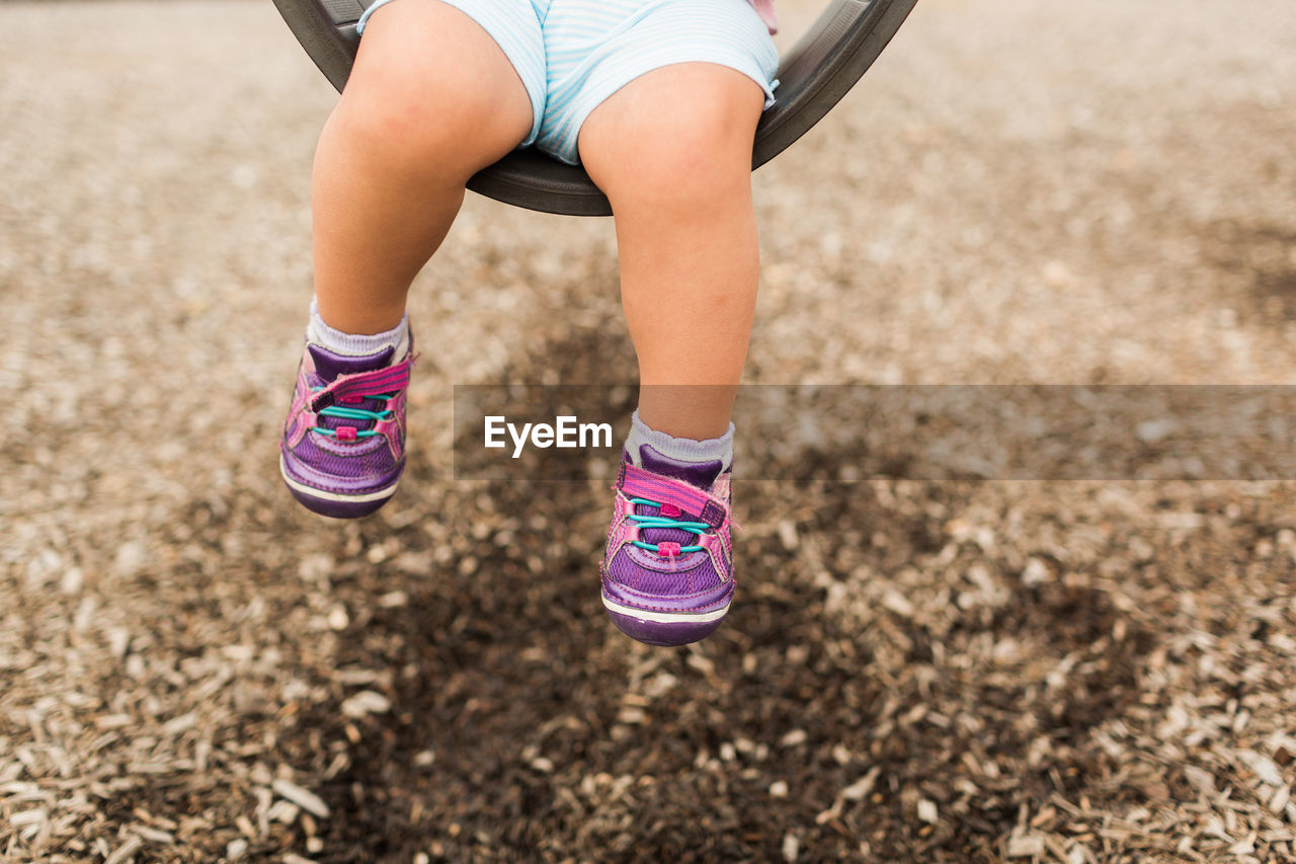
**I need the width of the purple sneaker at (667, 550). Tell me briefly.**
Around 6.5 centimeters, I'd say.

